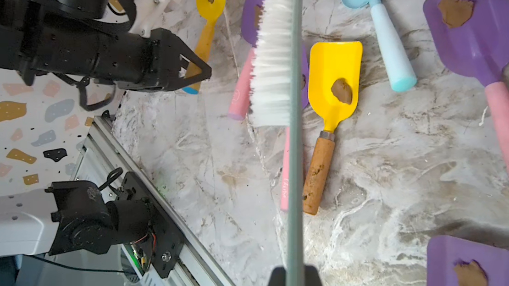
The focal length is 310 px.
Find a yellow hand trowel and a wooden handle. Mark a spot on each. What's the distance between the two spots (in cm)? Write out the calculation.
Yellow hand trowel: pixel (336, 58), depth ~ 36.9 cm
Wooden handle: pixel (318, 173), depth ~ 34.3 cm
Offset across the image ~ 12.5 cm
Depth offset = 36.9 - 34.3 = 2.6 cm
Straight-line distance = sqrt(offset across the image**2 + depth offset**2) = sqrt(12.5**2 + 2.6**2) = 12.8 cm
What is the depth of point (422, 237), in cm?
29.7
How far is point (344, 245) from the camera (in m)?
0.337
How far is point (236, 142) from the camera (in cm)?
45.4
